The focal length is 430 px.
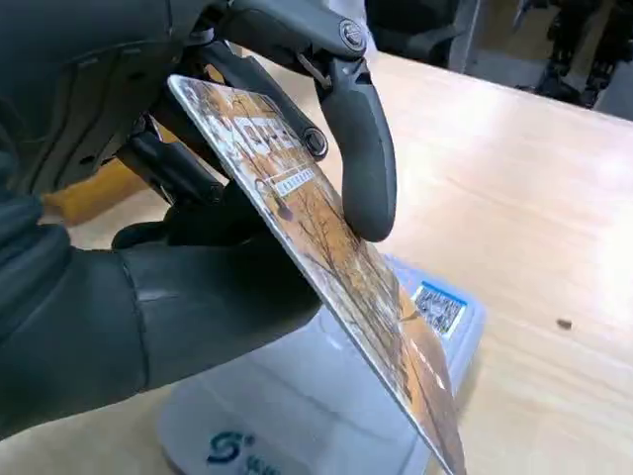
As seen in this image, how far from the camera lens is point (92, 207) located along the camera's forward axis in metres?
0.28

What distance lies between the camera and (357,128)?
0.447 ft

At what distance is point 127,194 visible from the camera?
29.3cm

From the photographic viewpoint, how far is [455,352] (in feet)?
0.56

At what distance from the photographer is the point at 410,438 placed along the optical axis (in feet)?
0.48

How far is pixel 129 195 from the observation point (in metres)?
0.29
